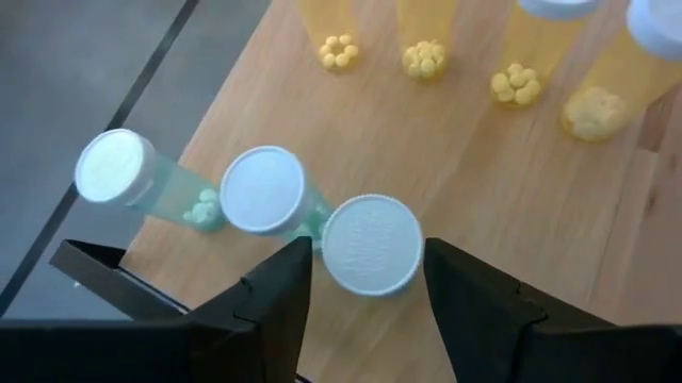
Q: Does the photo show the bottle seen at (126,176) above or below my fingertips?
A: Above
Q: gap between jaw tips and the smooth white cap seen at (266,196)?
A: 1.5in
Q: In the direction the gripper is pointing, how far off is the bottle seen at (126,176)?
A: 0.4in
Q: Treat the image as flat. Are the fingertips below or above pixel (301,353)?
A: Above
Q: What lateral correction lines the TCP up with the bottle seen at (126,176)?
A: 3.2in left
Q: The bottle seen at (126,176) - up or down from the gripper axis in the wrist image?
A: Up
